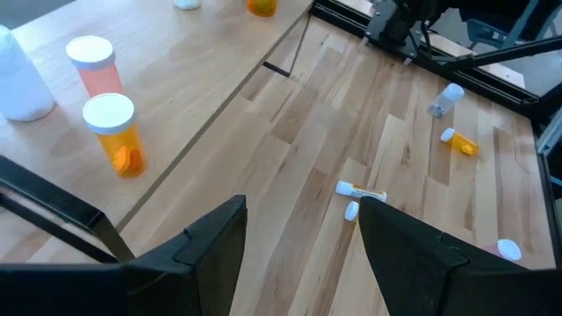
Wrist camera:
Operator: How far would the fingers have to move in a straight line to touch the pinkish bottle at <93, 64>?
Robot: Approx. 16.8 centimetres
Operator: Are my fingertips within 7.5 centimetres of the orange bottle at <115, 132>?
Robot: No
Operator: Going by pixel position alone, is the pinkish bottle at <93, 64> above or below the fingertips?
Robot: Above
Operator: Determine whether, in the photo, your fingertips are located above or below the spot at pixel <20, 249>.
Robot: Above
